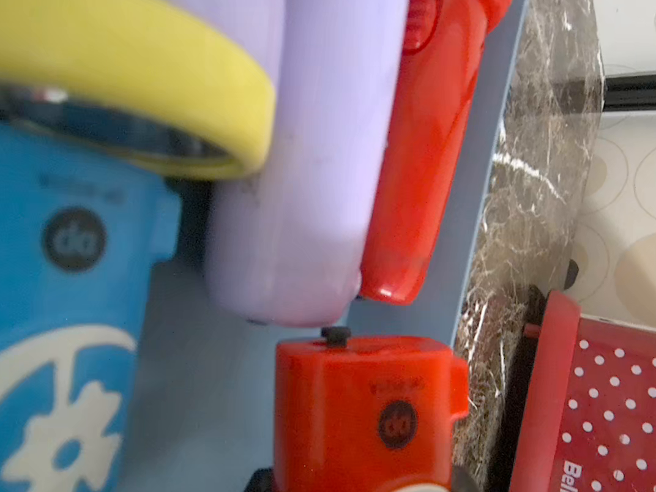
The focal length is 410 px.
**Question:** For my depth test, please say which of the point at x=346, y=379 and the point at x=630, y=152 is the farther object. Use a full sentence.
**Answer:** Of the point at x=346, y=379 and the point at x=630, y=152, the camera is farther from the point at x=630, y=152.

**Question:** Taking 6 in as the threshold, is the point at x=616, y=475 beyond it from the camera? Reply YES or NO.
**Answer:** YES

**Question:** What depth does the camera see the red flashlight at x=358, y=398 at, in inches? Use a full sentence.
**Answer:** Measured from the camera, the red flashlight at x=358, y=398 is 2.8 in away.

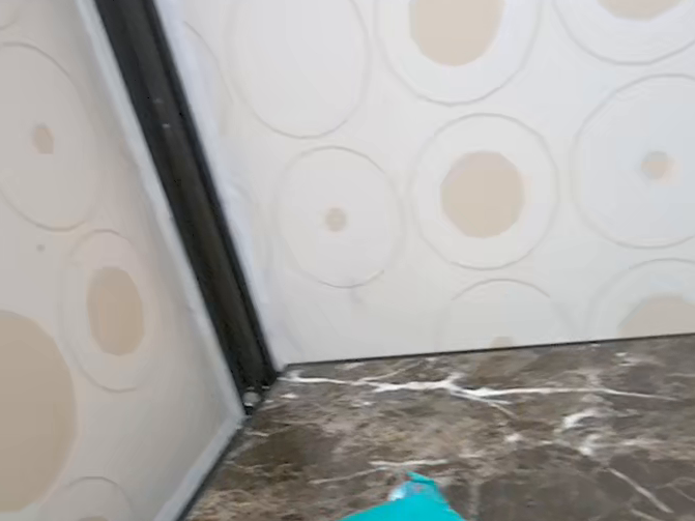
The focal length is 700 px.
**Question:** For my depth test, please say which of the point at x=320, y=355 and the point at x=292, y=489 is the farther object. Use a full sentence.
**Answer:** Of the point at x=320, y=355 and the point at x=292, y=489, the camera is farther from the point at x=320, y=355.

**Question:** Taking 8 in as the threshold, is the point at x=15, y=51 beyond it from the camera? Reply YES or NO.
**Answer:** YES

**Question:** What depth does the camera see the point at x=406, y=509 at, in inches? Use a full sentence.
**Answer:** Measured from the camera, the point at x=406, y=509 is 12.4 in away.

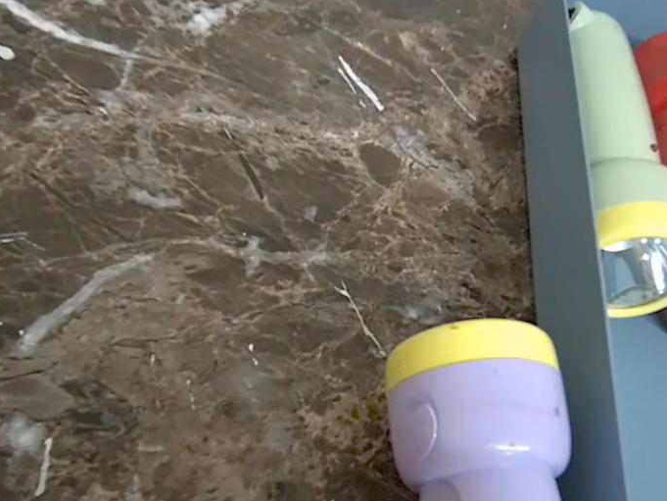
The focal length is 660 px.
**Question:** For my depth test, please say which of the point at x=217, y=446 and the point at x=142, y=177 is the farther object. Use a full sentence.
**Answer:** Of the point at x=217, y=446 and the point at x=142, y=177, the camera is farther from the point at x=142, y=177.

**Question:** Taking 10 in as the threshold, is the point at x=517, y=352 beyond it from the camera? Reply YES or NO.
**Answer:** NO

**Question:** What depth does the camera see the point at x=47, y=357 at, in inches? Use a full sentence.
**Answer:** Measured from the camera, the point at x=47, y=357 is 6.4 in away.

